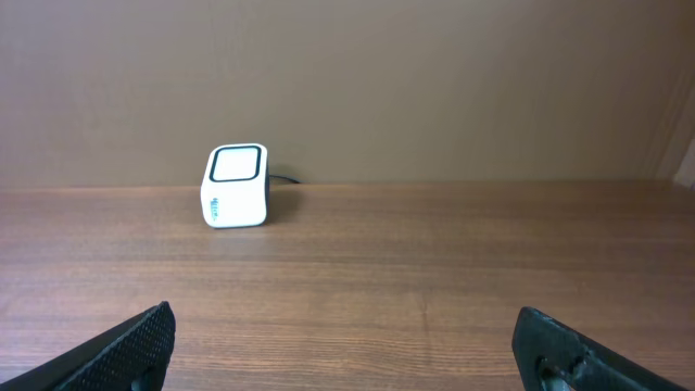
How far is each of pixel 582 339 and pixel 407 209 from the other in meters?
0.475

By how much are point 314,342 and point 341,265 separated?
0.116 meters

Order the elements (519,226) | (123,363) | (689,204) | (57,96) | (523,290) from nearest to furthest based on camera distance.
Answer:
(123,363), (523,290), (519,226), (689,204), (57,96)

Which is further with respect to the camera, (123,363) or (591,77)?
(591,77)

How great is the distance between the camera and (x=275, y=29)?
20.95 inches

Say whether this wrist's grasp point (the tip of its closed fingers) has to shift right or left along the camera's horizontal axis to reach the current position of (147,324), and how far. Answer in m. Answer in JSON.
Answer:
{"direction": "left", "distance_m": 0.046}

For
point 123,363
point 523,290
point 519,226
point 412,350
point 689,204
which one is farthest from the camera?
point 689,204

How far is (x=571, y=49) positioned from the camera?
1.724 ft

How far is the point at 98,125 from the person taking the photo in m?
0.611

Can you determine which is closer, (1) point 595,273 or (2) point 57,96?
(1) point 595,273

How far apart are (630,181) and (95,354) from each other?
0.768m

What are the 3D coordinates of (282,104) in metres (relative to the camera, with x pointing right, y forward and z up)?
(-0.102, 0.583, 0.148)

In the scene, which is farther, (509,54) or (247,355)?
(509,54)

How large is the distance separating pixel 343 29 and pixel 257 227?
1.051 feet

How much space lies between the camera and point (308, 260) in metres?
0.432

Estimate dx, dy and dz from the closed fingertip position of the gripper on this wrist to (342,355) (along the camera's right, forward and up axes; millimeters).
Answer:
(-1, 211, -106)

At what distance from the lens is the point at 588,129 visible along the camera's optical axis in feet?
1.897

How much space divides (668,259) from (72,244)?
2.501 ft

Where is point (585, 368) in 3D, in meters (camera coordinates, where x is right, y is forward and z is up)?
(0.047, 0.067, -0.034)

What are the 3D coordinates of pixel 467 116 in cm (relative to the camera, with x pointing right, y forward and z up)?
(20.3, 57.8, 12.7)

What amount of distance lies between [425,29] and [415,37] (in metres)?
0.017

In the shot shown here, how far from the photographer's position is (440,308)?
35.2cm

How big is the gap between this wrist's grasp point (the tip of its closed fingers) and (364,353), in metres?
0.237

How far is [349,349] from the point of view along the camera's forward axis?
1.021 feet

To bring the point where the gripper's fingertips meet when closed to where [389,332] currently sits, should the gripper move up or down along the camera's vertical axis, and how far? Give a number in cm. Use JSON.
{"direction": "down", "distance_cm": 9.4}

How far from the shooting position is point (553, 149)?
596mm

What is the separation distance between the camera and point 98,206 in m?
0.583
